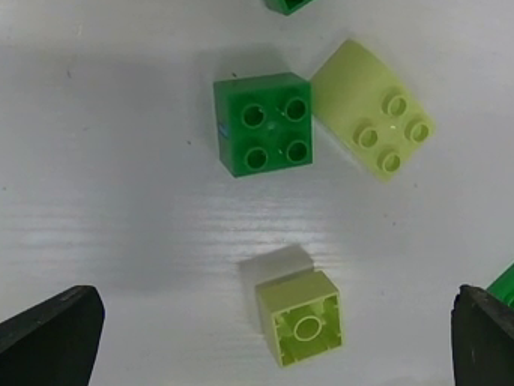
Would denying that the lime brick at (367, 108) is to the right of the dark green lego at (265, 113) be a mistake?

Yes

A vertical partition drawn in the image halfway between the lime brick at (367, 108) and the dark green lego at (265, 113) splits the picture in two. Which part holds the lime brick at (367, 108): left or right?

Right

